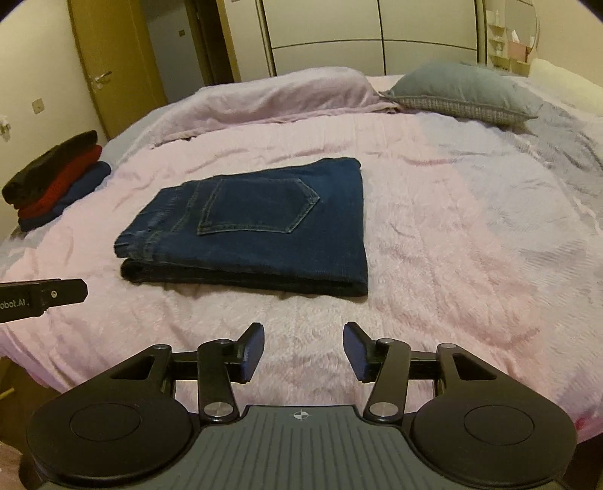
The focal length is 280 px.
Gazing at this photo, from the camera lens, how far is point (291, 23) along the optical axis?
53.24 inches

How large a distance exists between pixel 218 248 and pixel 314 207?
0.116 metres

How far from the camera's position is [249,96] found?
0.688 m

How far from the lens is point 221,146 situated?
632 mm

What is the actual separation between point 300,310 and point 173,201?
246mm

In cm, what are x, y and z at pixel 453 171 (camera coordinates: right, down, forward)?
(25.7, -14.8, 37.8)

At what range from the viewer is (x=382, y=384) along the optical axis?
67 millimetres

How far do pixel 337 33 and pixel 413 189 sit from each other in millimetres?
1759

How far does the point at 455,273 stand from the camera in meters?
0.234

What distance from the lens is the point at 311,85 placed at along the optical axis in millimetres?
655

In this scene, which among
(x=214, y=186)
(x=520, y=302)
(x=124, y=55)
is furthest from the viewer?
(x=124, y=55)

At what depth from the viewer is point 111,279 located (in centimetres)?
29.6

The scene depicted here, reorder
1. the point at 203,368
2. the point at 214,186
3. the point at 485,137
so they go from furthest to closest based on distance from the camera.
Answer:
the point at 485,137
the point at 214,186
the point at 203,368

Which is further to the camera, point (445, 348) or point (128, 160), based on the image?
point (128, 160)

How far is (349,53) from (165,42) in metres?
1.478

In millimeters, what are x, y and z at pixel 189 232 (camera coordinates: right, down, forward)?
(-118, -36, 302)

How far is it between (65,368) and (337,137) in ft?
2.008

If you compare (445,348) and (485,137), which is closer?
(445,348)

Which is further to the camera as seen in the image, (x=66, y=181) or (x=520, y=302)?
(x=66, y=181)

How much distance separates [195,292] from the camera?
261 mm

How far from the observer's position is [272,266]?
9.99 inches

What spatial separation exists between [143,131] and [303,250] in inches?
35.25

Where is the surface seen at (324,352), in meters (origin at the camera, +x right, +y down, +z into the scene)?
(0.022, 0.064, 0.193)
